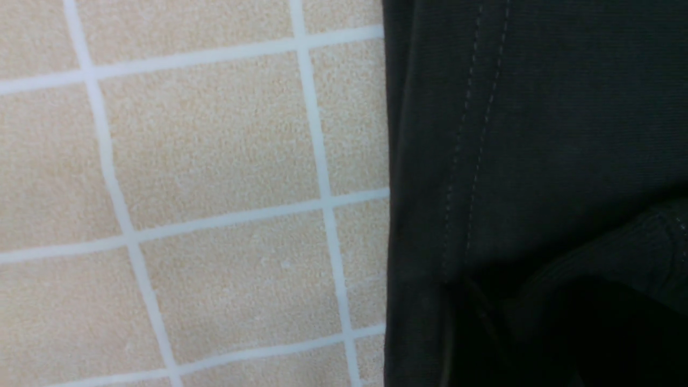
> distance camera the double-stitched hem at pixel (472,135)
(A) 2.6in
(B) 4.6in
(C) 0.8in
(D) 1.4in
B
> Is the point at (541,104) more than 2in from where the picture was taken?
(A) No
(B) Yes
B
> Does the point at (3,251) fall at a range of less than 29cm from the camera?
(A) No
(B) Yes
B
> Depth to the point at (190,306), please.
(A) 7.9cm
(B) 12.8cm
B
